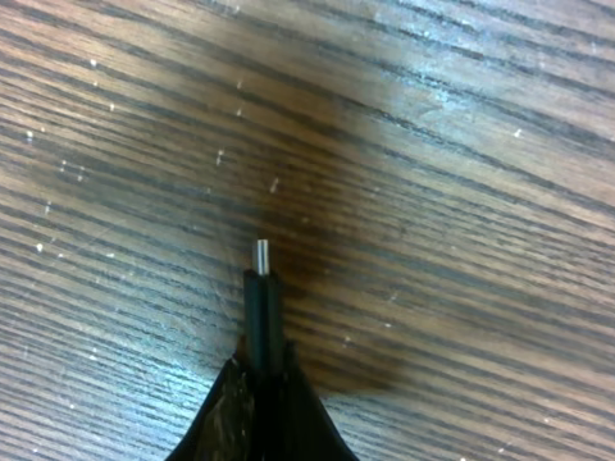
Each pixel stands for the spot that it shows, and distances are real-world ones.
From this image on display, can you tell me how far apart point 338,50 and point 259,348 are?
2.45 inches

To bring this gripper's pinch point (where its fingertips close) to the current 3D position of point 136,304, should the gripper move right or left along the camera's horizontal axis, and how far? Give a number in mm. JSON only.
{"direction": "left", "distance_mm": 32}

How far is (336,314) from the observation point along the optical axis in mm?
94

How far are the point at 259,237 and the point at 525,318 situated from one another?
0.199 ft

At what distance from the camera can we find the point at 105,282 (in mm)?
92

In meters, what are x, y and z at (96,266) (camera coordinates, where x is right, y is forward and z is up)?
(-0.048, 0.091, -0.008)

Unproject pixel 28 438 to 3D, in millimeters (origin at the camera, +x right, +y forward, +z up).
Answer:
(-73, 102, -54)

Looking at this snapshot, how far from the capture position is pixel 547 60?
82 millimetres

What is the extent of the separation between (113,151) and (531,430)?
11.4cm

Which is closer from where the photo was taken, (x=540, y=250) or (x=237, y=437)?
(x=237, y=437)

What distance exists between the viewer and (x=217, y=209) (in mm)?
88

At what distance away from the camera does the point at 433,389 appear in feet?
0.323

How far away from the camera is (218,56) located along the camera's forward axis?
0.266 feet

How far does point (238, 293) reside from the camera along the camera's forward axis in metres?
0.093

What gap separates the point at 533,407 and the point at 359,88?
0.269ft

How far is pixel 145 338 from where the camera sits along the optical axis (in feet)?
0.313

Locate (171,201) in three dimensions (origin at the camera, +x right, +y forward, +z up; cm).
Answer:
(-3.0, 8.8, 0.6)

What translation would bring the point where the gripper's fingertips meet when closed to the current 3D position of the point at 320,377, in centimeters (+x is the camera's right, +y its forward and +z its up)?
(1.1, 0.3, 0.0)

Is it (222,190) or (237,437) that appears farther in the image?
(222,190)

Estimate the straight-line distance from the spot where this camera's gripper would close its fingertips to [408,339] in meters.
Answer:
0.032

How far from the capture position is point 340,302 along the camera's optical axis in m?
0.093

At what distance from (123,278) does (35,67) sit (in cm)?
4.8

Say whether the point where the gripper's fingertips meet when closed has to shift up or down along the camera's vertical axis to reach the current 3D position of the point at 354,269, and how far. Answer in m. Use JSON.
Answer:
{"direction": "up", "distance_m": 0.026}

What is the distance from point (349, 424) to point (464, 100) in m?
0.077

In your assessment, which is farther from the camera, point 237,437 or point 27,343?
point 27,343
